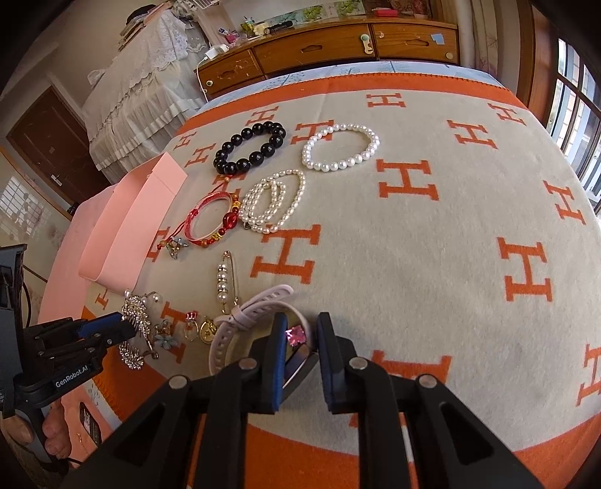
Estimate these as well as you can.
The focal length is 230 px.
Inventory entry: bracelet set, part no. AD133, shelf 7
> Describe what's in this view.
Several pieces of jewelry, including beaded bracelets and a pink-strapped item, lie on a beige cloth with orange H letters and an orange border. A pink box sits on the left, and black gripper jaws reach in from the bottom and left. A wooden cabinet with drawers is in the background.
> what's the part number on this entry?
The part number is AD133.
> Measure the straight-line distance from the orange-and-beige blanket near (x=432, y=233) to the pink-strapped watch near (x=255, y=312). In inches, please.
Just about 4.9 in.
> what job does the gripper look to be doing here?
Picking up or sorting jewelry
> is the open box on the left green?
No, it's pink.
